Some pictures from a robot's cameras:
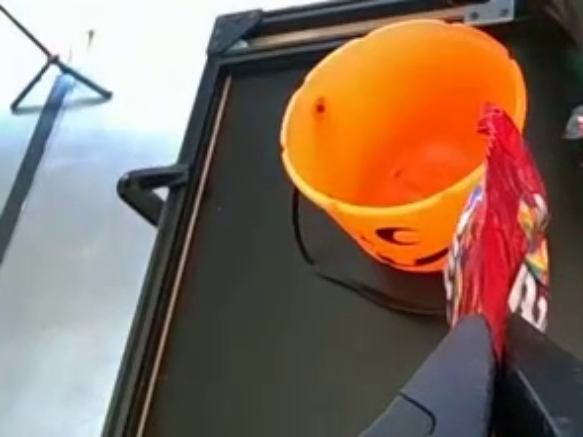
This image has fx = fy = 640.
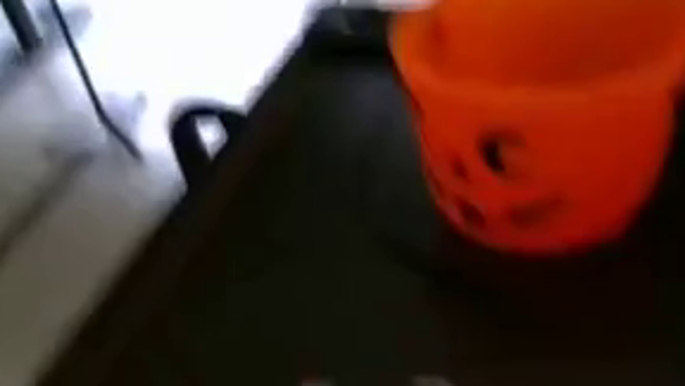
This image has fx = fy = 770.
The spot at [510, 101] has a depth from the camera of forty-two centimetres.
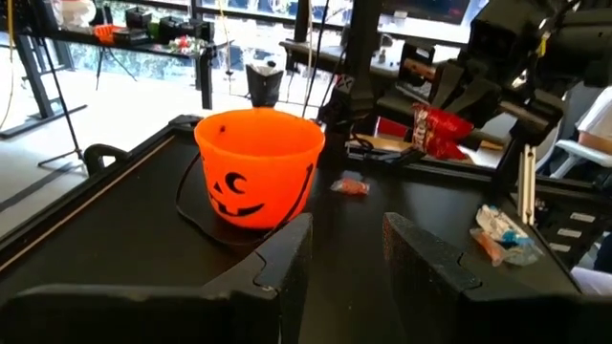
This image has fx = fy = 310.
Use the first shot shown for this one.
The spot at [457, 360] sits eight centimetres from the camera.
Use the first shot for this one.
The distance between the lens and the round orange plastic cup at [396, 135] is fifty-six centimetres.
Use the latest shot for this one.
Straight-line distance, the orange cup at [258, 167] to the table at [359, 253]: nineteen centimetres.
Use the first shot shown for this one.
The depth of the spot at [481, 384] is seven centimetres.
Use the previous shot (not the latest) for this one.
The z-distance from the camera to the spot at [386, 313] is forty-nine centimetres.
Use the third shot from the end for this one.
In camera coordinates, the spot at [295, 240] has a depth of sixty centimetres.
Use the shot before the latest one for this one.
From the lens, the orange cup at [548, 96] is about forty-two centimetres away.
